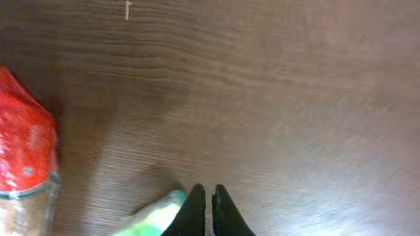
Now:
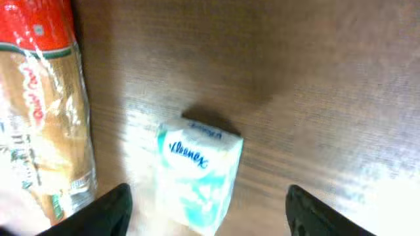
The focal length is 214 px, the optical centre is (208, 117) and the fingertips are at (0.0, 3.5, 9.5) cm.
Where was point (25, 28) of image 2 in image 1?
[15, 171]
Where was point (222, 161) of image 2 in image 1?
out of view
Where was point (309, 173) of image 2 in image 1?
out of view
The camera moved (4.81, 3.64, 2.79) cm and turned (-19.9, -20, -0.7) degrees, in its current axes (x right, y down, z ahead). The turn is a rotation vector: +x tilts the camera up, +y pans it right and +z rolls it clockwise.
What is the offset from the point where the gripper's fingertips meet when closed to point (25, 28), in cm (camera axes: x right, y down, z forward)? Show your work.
In image 1: (15, 171)
Lens distortion: small
Corrected for the turn = (15, 171) rotated by (19.9, 20, 0.7) degrees = (124, 90)
Disparity in x = 124 − 25 = 99 px
Pixels from centre = 124 − 208 = -84 px
Depth = (focal length × move right − pixels from centre × move ahead) / disparity = (214 × 4.81 − (-84) × 2.79) / 99 = (1029.34 − (-234.36)) / 99 = 1263.7 / 99 = 12.8 cm
Right of the camera = (x − centre x) × depth / focal length = (25 − 208) × 12.8 / 214 = -10.9 cm
Down from the camera = (y − centre y) × depth / focal length = (28 − 117) × 12.8 / 214 = -5.3 cm
Offset = (right, down, depth) − fingertips = (-10.9, -5.3, 12.8) − (0.0, 3.5, 9.5) = (-10.9, -8.8, 3.3) cm
Between the fingers? no
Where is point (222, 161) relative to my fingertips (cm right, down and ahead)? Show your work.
In image 1: out of view, so can't triangulate
Depth ≈ 12.2 cm
Right of the camera = (x − centre x) × depth / focal length = (222 − 208) × 12.2 / 214 = 0.8 cm
Down from the camera = (y − centre y) × depth / focal length = (161 − 117) × 12.2 / 214 = 2.5 cm
Offset = (right, down, depth) − fingertips = (0.8, 2.5, 12.2) − (0.0, 3.5, 9.5) = (0.8, -1.0, 2.7) cm
Between the fingers? no
